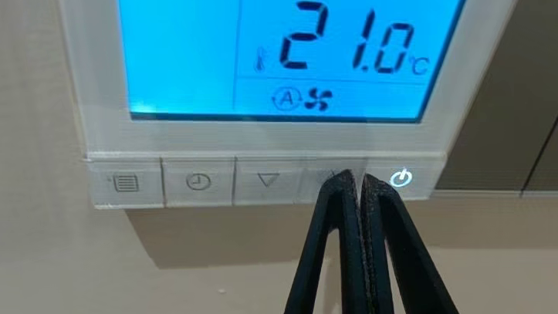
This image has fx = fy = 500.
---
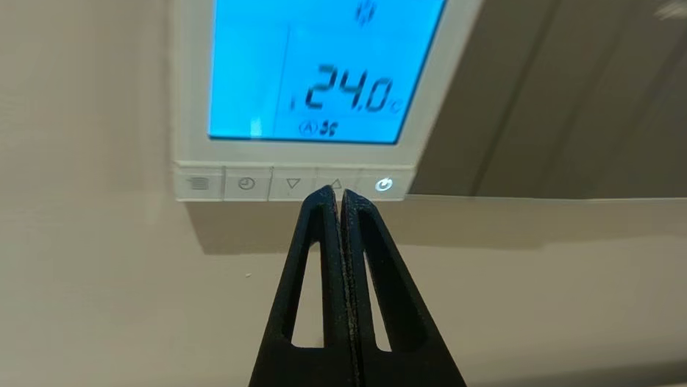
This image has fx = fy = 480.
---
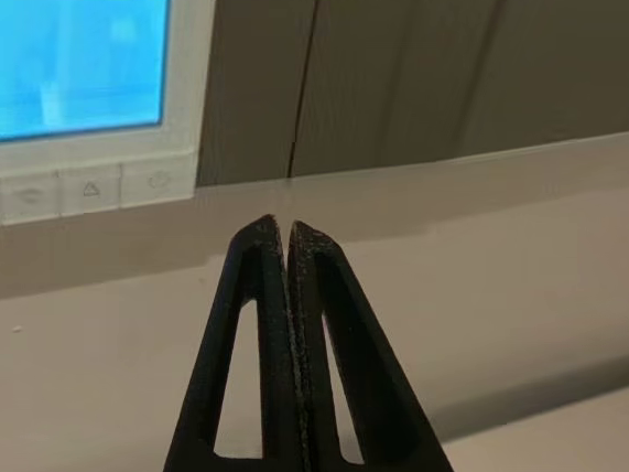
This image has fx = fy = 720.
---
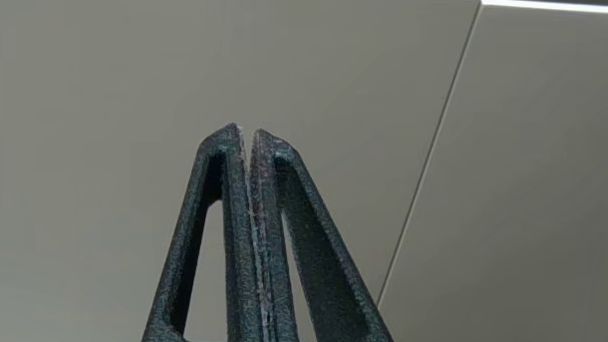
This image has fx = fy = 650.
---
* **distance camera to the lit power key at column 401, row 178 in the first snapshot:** 13.0 centimetres.
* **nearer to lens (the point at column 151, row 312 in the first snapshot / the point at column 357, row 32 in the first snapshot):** The point at column 357, row 32 in the first snapshot.
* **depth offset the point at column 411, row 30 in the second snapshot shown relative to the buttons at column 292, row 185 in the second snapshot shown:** -2.2 centimetres.
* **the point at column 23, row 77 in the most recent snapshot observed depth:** 32.7 centimetres.
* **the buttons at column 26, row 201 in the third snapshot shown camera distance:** 17.9 centimetres.
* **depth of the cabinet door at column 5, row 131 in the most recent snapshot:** 35.5 centimetres.
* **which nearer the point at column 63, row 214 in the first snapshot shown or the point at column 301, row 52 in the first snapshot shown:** The point at column 301, row 52 in the first snapshot shown.
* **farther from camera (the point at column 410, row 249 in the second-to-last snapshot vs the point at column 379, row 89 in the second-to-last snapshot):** The point at column 410, row 249 in the second-to-last snapshot.
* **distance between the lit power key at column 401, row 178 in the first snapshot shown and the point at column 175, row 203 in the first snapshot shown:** 5.8 centimetres.
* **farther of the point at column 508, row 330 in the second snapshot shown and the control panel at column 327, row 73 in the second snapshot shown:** The point at column 508, row 330 in the second snapshot shown.
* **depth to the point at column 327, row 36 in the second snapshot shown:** 14.2 centimetres.
